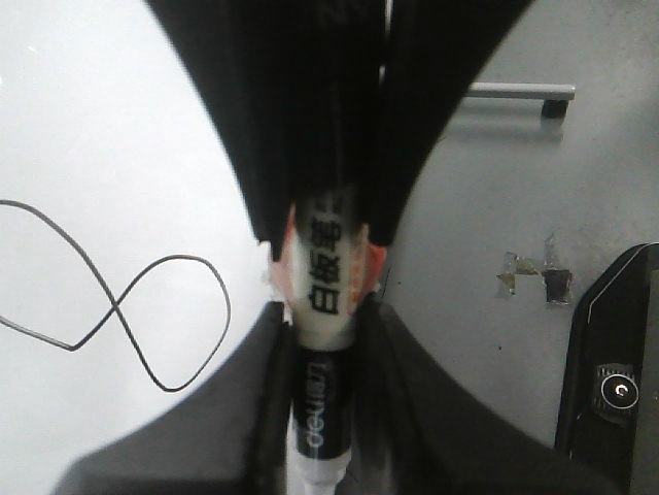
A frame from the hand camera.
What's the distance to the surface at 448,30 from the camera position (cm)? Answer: Roughly 6.6 cm.
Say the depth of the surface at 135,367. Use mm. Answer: The surface at 135,367 sits about 305 mm away.
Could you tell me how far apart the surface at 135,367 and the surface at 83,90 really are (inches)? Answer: approx 6.5 in
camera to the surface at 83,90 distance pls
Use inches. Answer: Depth: 11.6 in.
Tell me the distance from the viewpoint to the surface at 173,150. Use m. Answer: Around 0.326 m.
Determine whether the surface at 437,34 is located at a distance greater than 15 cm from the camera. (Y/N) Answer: N
